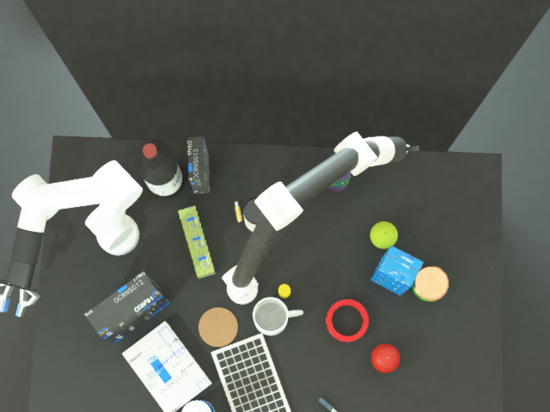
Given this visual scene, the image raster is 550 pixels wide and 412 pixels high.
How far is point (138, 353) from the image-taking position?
220.0cm

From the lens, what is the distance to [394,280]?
82.86 inches

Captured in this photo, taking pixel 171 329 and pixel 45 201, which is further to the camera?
pixel 171 329

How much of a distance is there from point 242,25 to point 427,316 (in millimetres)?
821

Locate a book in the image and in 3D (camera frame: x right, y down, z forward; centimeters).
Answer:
[167, 368], at (-25.4, 38.3, 219.3)

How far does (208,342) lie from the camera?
2.24 metres

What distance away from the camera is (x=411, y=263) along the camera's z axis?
2.09m

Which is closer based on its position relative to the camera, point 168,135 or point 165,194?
point 165,194

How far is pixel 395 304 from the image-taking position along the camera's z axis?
2257 mm

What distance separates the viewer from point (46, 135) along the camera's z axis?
322.7 centimetres

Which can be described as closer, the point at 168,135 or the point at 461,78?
the point at 461,78

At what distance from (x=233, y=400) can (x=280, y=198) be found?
80.0 cm

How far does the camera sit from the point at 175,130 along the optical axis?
10.085 ft

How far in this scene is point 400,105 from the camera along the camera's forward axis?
8.862 ft

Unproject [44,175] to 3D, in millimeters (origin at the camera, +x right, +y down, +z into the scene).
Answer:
(-792, -105, 3199)

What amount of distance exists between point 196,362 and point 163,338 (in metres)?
0.10

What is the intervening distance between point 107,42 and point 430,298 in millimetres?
1007

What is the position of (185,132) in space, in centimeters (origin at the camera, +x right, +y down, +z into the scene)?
(-29.8, -24.3, 309.0)
